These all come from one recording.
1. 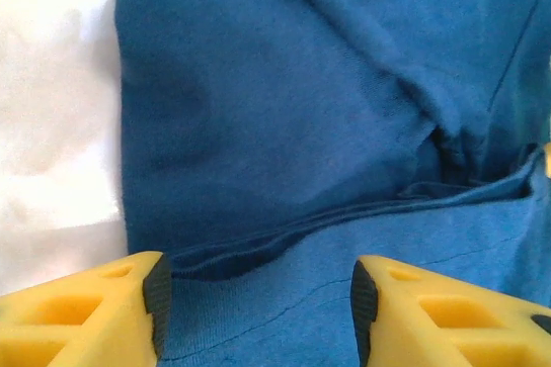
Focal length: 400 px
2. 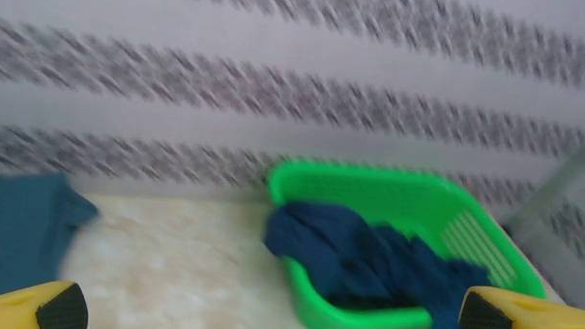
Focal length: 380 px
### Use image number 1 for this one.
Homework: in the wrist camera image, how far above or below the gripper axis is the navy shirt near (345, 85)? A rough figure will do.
The navy shirt near (345, 85) is 25 millimeters up.

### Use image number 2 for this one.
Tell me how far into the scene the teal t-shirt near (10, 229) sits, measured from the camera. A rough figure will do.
Somewhere near 409 millimeters.

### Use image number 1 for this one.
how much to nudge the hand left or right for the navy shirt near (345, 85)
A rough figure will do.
Probably 29 millimeters right.

